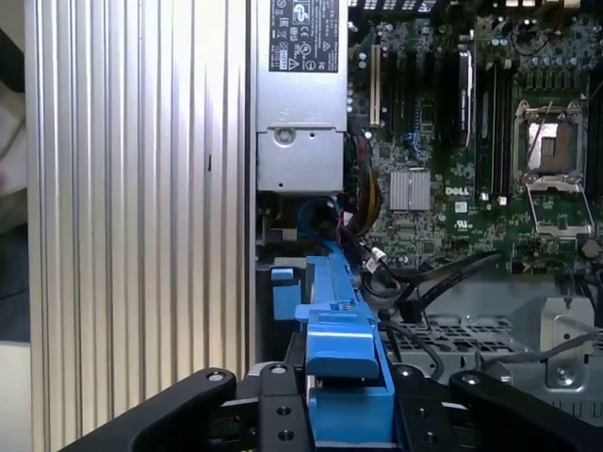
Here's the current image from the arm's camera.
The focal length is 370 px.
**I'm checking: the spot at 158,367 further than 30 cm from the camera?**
yes

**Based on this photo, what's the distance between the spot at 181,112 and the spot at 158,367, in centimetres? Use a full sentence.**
The distance separating the spot at 181,112 and the spot at 158,367 is roughly 30.5 cm.

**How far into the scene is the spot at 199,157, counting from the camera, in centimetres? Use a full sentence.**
From where the picture was taken, the spot at 199,157 is about 43.5 cm away.

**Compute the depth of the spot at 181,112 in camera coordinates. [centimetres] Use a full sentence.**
The z-distance from the camera to the spot at 181,112 is 43.3 cm.

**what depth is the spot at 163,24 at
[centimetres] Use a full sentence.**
In camera coordinates, the spot at 163,24 has a depth of 43.0 cm.

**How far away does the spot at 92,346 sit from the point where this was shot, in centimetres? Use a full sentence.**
The image puts the spot at 92,346 at a depth of 44.6 cm.

